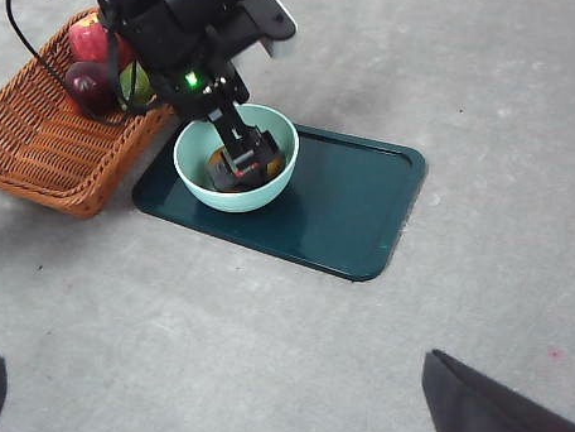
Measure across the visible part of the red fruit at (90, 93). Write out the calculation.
Actual size ≈ 5.7 cm
Endpoints: (82, 62), (96, 113)
Size in pixels = √((96 - 82)² + (113 - 62)²) = 53 px
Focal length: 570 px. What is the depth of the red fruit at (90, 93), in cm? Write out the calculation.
Distance from the camera = focal length × actual size / size in pixels = 570 × 5.7 / 53 = 61.3 cm
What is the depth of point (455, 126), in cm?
58.6
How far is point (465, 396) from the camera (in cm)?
10.3
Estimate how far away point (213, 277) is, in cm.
52.4
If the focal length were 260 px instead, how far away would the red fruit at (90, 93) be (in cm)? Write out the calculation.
Distance from the camera = focal length × actual size / size in pixels = 260 × 5.7 / 53 = 28.0 cm
